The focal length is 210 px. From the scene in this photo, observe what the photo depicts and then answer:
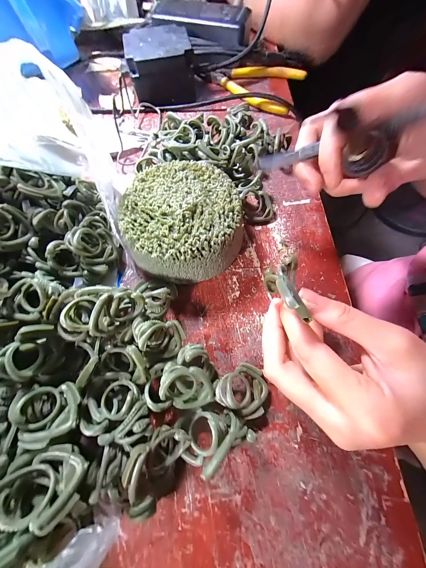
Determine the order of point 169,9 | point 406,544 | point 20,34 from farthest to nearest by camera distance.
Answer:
point 169,9 → point 20,34 → point 406,544

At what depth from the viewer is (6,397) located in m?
0.13

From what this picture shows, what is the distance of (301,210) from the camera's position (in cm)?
21.4

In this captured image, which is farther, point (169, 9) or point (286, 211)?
point (169, 9)

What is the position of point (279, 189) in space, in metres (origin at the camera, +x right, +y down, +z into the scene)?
(0.073, -0.104, 0.226)

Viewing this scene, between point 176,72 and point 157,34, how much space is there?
0.06 m

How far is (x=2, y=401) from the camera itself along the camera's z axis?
0.12 meters

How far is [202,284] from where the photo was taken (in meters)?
0.19

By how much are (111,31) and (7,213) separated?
0.37 metres

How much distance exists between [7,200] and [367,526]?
14.02 inches

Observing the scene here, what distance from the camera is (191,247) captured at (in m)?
0.15

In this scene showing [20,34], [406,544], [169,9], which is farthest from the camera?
[169,9]

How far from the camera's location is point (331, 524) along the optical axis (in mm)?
126

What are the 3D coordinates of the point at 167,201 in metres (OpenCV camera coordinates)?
(-0.037, -0.066, 0.165)

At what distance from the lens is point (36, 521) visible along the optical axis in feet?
0.32

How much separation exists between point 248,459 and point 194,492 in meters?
0.04

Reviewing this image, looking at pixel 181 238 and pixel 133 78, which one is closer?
pixel 181 238

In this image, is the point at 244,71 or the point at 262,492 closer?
the point at 262,492

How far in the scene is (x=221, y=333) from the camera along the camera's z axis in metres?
0.17

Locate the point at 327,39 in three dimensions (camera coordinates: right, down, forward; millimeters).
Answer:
(173, -370, 311)

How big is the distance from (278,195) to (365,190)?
104 millimetres

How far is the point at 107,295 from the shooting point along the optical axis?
0.14 metres

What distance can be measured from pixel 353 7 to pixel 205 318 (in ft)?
1.54
